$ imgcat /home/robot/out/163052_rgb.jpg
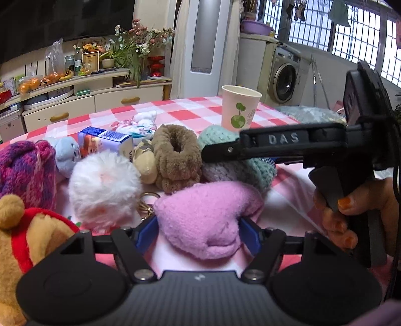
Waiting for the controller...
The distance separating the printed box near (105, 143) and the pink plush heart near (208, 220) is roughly 12.9 centimeters.
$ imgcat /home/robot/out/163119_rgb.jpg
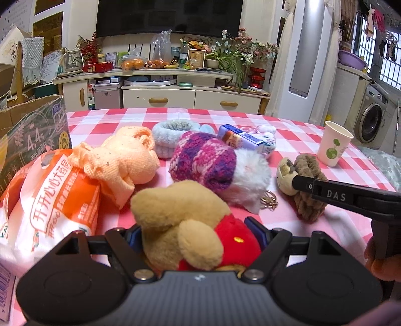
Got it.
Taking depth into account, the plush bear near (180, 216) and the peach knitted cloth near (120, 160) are 10.3 centimeters apart.
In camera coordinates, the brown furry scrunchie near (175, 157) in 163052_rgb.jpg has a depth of 16.4 centimeters.
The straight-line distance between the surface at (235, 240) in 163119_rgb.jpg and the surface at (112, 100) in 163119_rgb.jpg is 138.6 centimeters.
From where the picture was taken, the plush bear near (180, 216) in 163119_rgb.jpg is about 9.4 centimeters away.
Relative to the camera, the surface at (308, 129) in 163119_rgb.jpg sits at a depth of 47.9 centimeters.
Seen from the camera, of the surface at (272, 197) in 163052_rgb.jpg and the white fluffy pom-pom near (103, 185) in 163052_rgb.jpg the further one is the surface at (272, 197) in 163052_rgb.jpg.
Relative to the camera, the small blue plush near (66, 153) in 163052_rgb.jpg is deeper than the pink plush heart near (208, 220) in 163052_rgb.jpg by 5.1 centimeters.
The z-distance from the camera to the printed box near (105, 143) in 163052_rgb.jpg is 17.0 centimeters.
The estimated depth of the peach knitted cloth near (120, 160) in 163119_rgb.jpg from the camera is 16.6 centimeters.
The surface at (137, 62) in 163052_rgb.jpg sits 113.5 centimeters from the camera.
